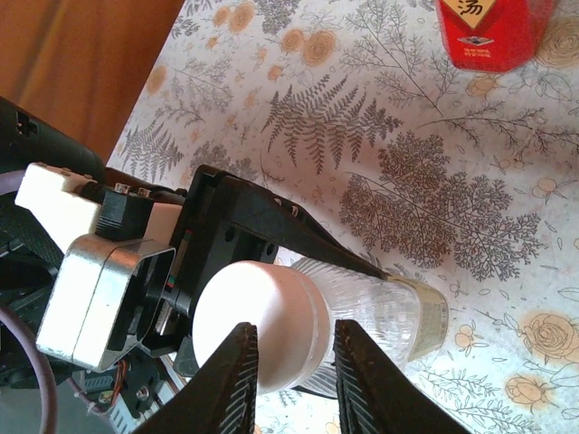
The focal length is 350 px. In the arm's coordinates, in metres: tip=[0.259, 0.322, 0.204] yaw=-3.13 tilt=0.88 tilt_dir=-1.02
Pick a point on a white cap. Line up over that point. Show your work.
White cap: pixel (262, 321)
Spot straight below the gripper: (308, 336)
Gap right in the picture ≈ -0.010 m
Gap up in the picture ≈ 0.004 m
Picture right, in the arm's axes = (cos(yaw), sin(yaw)) = (cos(-3.13), sin(-3.13)) = (-1.000, -0.012)
Picture up, in the arm's axes = (-sin(yaw), cos(yaw)) = (0.012, -1.000)
Move = gap right × picture right + gap up × picture up = -0.010 × (-1.000, -0.012) + 0.004 × (0.012, -1.000) = (0.010, -0.004) m
Target = tip + move = (0.259, 0.322) + (0.010, -0.004) = (0.269, 0.318) m
Length of the move = √(0.010² + (-0.004)²) = 0.011 m
Lined up to begin with (within 0.02 m)? 0.011 < 0.02, so yes
